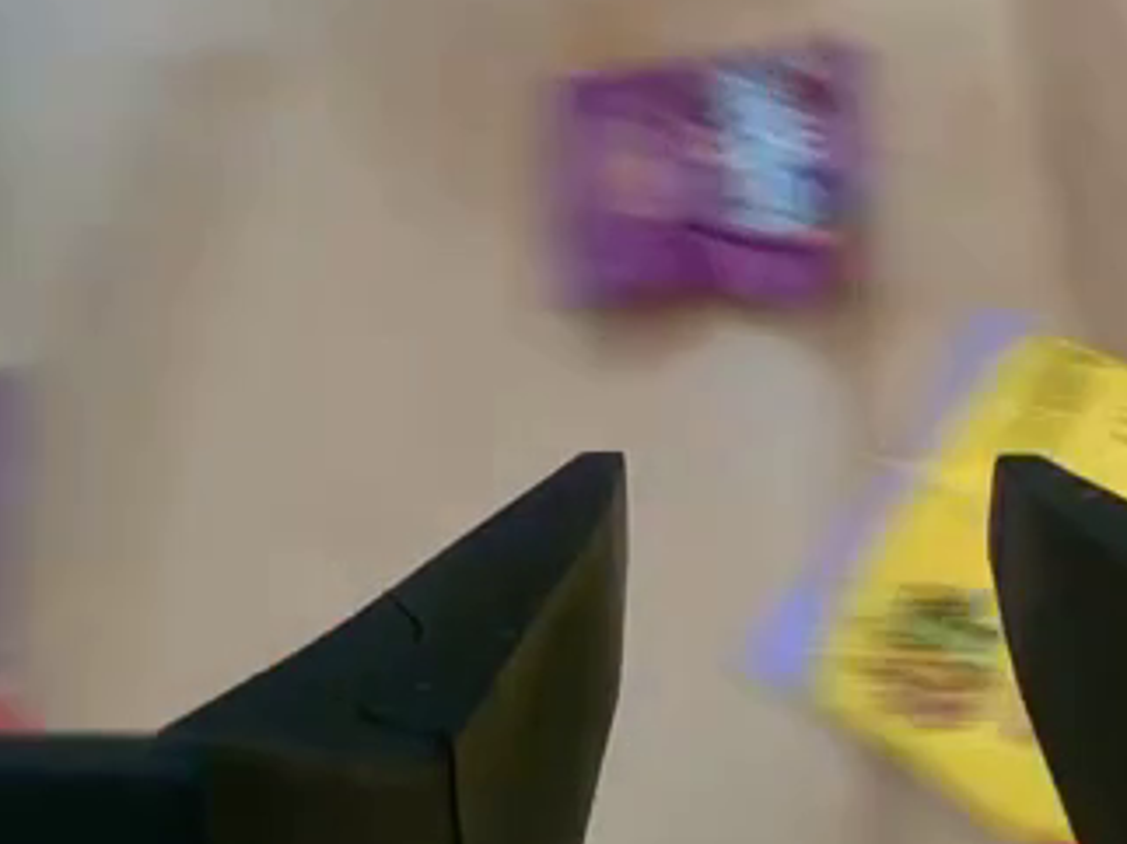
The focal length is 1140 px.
(1) width of the purple packet at x=712, y=141 (millimeters)? Format: JSON
Solution: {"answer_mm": 70}
(2) How much distance separates the camera from the purple packet at x=712, y=141 (millimeters)? Format: JSON
Solution: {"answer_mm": 258}
